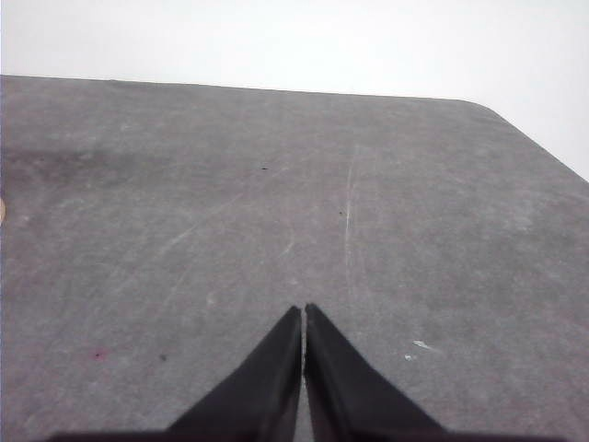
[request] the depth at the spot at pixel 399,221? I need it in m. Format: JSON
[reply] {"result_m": 0.384}
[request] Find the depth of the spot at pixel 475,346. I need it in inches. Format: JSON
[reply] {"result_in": 10.5}
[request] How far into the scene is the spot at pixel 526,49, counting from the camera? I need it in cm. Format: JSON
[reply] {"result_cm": 66.9}
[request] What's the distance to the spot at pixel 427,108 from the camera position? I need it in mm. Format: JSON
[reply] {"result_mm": 678}
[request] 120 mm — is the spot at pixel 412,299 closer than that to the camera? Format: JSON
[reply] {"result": false}
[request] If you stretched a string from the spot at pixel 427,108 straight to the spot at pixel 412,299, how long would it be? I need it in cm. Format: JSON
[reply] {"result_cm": 46.6}
